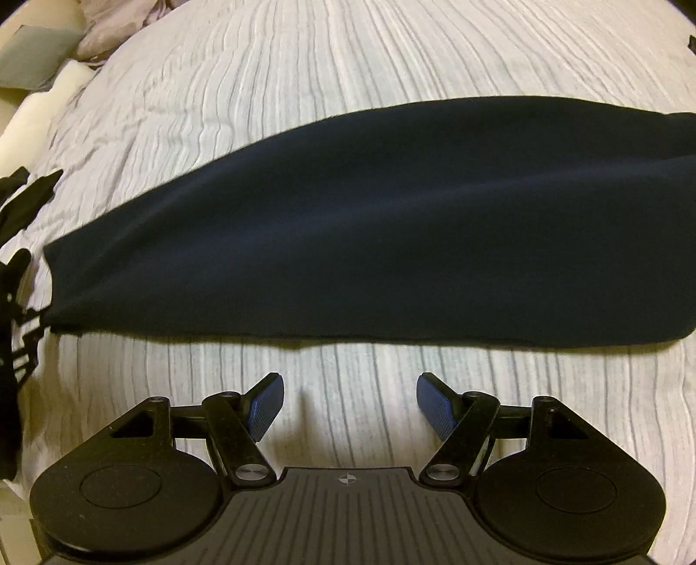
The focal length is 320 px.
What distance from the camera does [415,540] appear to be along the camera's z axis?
4.5 centimetres

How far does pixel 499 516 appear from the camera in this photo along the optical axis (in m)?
0.046

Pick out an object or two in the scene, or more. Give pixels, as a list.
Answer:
- pale grey ribbed bedspread (348, 57)
- long dark navy cloth garment (369, 226)

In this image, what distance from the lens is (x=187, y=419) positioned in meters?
0.076

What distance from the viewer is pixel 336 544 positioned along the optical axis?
0.147 feet

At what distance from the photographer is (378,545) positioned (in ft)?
0.146

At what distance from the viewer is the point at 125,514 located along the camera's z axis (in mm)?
41

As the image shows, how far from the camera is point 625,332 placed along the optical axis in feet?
0.496

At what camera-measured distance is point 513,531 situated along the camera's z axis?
1.65 inches

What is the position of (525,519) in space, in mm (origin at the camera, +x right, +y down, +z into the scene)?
(33, 41, 44)

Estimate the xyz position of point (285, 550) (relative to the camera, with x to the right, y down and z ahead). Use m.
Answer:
(-0.011, 0.043, 0.043)
